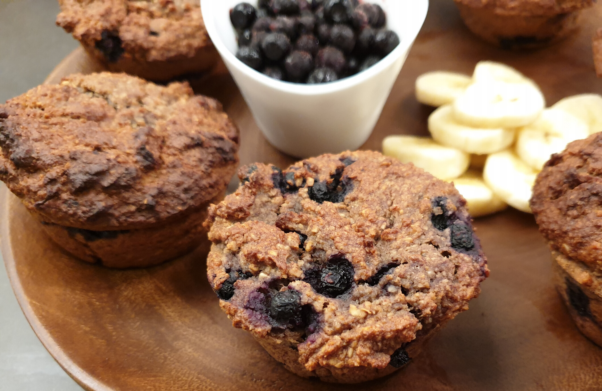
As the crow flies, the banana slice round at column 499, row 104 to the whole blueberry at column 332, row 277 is 0.105 m.
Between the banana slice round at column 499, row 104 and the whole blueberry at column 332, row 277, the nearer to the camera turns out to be the whole blueberry.
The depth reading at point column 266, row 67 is 0.209 m.
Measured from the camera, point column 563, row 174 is 0.174 m away.
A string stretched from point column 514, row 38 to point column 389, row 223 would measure 0.127 m.
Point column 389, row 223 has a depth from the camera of 0.166 m.
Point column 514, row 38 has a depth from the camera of 0.250 m.
